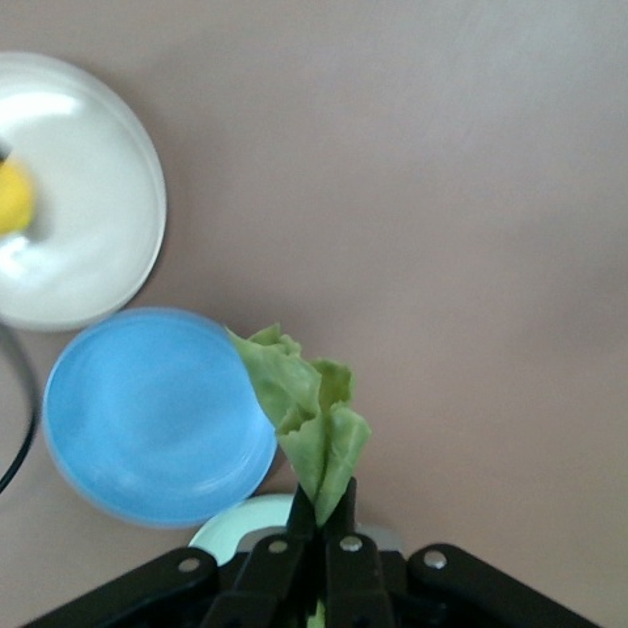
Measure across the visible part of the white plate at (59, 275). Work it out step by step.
Physical size ≈ 20.0 cm
Opposite edges: (52, 59), (52, 330)
Apparent size = 330 - 59 = 271 px
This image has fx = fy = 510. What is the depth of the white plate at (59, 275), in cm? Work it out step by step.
Depth = focal length · physical size / apparent size = 510 · 20.0 / 271 = 37.6 cm
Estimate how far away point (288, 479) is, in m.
0.430
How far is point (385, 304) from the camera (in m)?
0.416
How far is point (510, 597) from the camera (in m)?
0.096
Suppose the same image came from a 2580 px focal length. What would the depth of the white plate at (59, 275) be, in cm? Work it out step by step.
Depth = focal length · physical size / apparent size = 2580 · 20.0 / 271 = 190.4 cm
